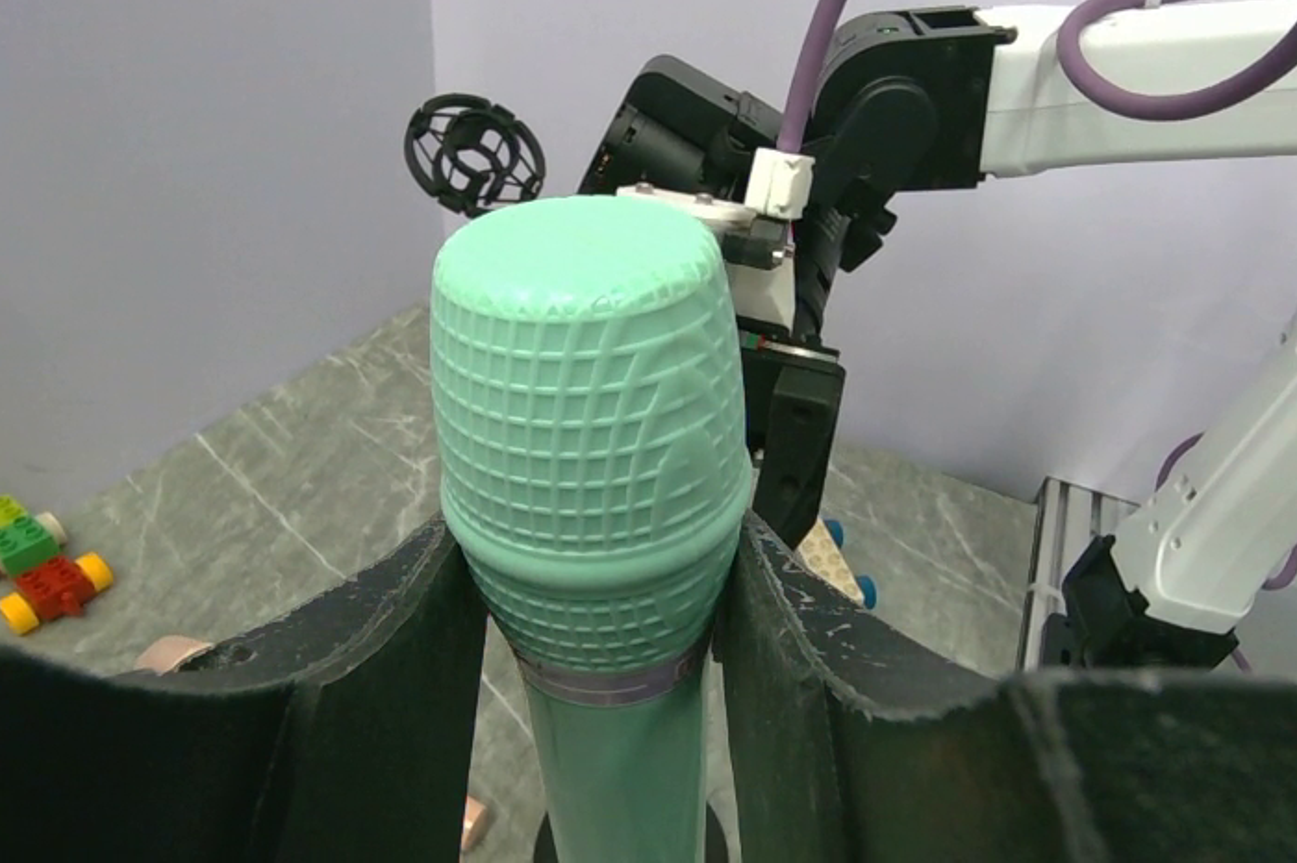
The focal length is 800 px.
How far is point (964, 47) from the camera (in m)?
0.285
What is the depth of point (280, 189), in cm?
72.2
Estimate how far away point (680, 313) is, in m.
0.091
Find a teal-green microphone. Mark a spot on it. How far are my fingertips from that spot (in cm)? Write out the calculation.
Where the fingertips would meet: pixel (611, 517), depth: about 14.9 cm
Teal-green microphone: pixel (590, 389), depth: about 9.0 cm
Forward = object depth - fingertip depth = 9.0 - 14.9 = -5.9 cm
Right of the fingertips: about 0.0 cm
Down from the fingertips: about -2.1 cm
Distance = sqrt(forward^2 + right^2 + down^2) = sqrt((-5.9)^2 + 0.0^2 + (-2.1)^2) = 6.3 cm
